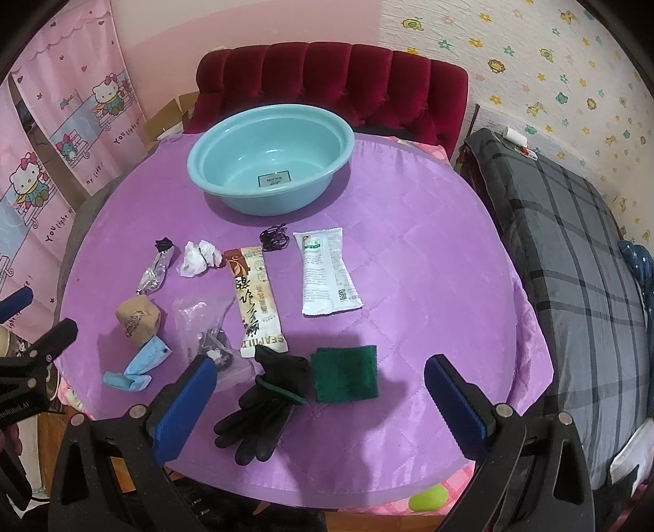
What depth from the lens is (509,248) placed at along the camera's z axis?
0.748 metres

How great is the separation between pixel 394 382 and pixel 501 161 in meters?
1.079

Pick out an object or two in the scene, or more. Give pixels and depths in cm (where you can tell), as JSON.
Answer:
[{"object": "white pouch", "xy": [327, 271], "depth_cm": 31.7}, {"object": "teal basin", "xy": [269, 158], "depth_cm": 46.5}, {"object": "grey plaid bed", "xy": [574, 261]}, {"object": "yellow-green ball", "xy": [427, 496]}, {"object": "green sponge", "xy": [345, 372], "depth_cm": 26.2}, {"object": "long brown sachet", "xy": [255, 298], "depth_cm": 30.5}]

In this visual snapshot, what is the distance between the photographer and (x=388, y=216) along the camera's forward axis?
393 millimetres

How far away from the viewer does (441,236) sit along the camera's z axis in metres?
0.373

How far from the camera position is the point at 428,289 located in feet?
1.075

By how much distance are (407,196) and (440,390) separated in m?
0.383

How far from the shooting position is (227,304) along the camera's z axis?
319 millimetres

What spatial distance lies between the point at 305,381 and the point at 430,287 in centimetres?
20.7

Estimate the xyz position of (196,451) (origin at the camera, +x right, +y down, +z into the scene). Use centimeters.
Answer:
(-16.2, 22.6, 21.8)

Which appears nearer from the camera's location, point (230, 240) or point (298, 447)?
point (298, 447)

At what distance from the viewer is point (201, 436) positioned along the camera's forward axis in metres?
0.229

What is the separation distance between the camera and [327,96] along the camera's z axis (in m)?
0.909

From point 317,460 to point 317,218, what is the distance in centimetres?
33.7

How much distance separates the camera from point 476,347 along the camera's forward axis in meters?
0.283

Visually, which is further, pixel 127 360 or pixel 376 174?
pixel 376 174

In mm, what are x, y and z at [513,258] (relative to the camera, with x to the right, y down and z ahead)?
(659, -38, 714)

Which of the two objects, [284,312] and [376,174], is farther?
[376,174]
